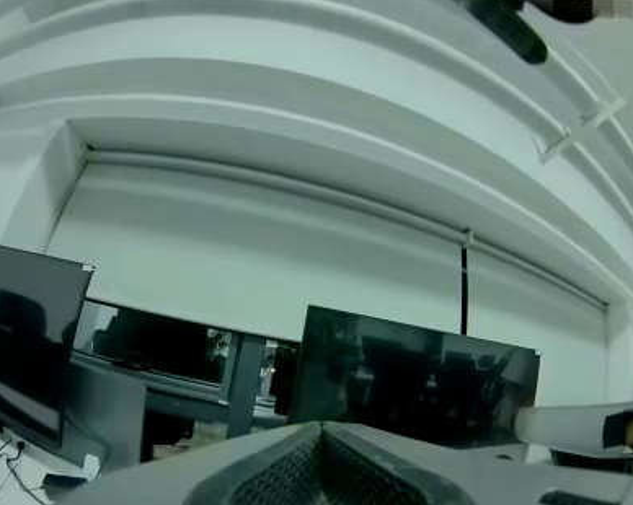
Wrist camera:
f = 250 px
Quick one: depth of the spot at pixel 398,87?
0.835 m
Along the viewing direction, how far away is the spot at pixel 301,233?
0.899 m
What's the camera's distance to the spot at pixel 393,232?
0.993 m
dist the spot at pixel 253,344 to the spot at pixel 393,232?
0.693 m
Can you tell how far the spot at pixel 106,321 is from the camera?
0.703 m
